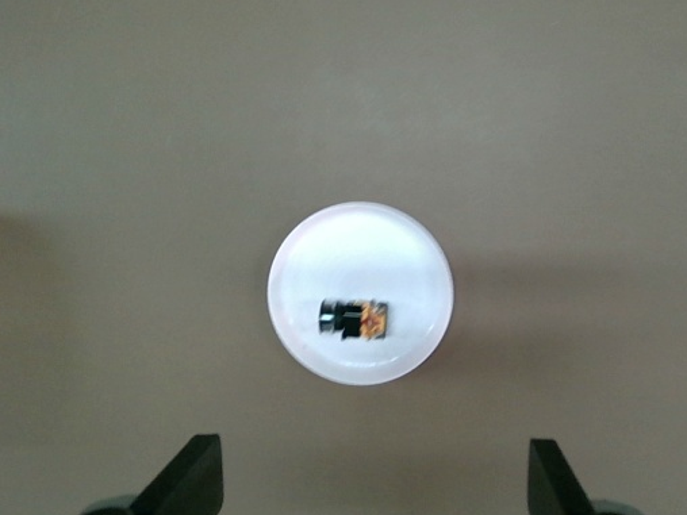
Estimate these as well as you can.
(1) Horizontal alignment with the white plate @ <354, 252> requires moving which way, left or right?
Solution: Measured against the claw, the white plate @ <354, 252> lies left.
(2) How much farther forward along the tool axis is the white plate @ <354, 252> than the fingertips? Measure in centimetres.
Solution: The forward offset of the white plate @ <354, 252> from the gripper's fingertips along the tool axis is 36.5 centimetres.
